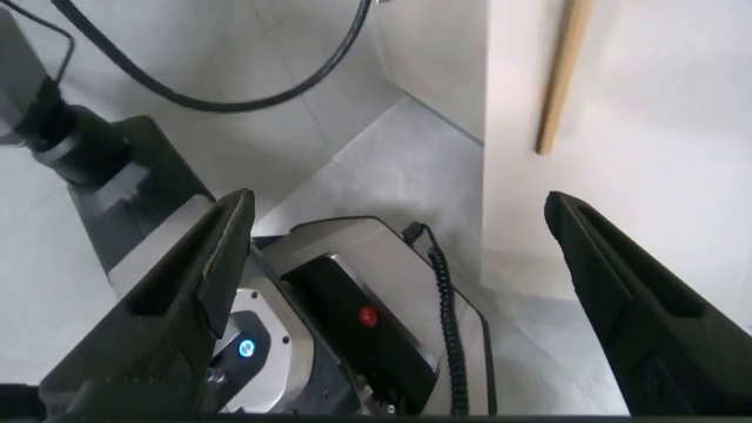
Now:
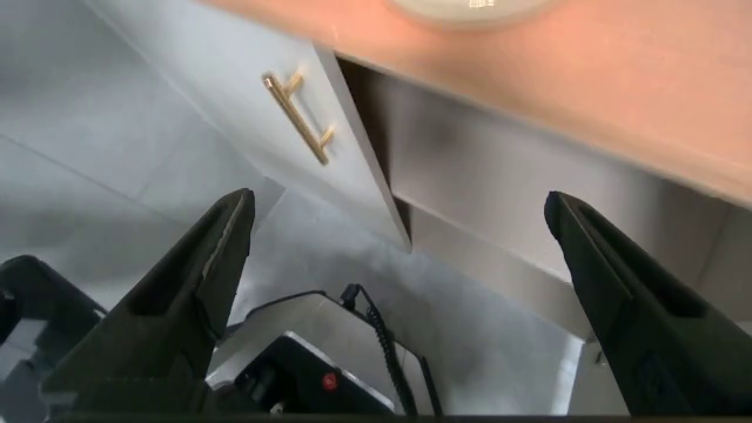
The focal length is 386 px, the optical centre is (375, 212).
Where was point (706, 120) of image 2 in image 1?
out of view
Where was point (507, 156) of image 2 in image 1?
out of view
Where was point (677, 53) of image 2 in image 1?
out of view
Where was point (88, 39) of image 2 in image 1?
out of view
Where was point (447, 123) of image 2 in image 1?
out of view
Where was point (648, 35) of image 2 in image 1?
out of view
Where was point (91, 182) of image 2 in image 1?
out of view
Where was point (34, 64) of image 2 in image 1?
out of view
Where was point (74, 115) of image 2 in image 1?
out of view
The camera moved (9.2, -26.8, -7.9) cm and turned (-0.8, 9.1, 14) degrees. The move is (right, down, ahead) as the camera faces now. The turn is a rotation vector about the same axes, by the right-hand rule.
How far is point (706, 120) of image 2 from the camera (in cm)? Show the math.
Same point in image 1: out of view, so can't triangulate
Depth ≈ 17.9 cm
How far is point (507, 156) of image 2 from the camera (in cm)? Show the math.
Same point in image 1: out of view, so can't triangulate
Depth ≈ 57.1 cm
